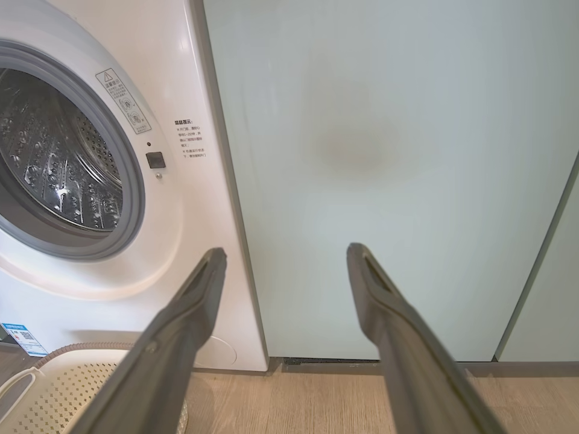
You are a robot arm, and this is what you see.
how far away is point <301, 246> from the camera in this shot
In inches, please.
16.9 in.
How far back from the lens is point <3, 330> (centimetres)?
67.0 cm.
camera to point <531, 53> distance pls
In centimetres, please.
28.6 cm.
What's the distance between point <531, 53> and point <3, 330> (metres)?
1.094 m.
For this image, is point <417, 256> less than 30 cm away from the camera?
No.
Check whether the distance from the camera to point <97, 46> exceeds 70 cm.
No.
